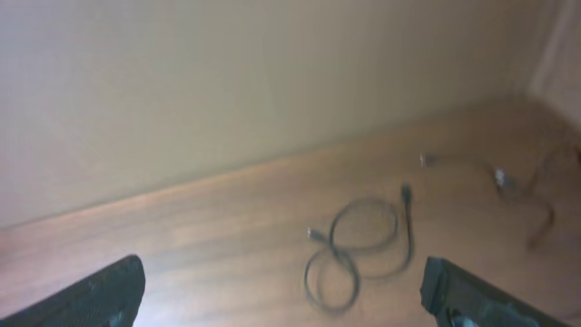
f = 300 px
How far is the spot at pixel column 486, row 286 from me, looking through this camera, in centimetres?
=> The spot at pixel column 486, row 286 has a depth from the camera of 7.2 cm.
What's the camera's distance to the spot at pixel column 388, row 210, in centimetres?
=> The distance between the lens and the spot at pixel column 388, row 210 is 53.7 cm.
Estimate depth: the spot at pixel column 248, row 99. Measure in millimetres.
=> Looking through the camera, the spot at pixel column 248, row 99 is about 606 mm away.
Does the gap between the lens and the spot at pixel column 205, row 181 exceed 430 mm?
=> yes
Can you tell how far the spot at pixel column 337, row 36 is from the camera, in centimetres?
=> The distance from the camera to the spot at pixel column 337, row 36 is 53.5 cm.
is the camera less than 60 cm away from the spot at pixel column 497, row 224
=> yes
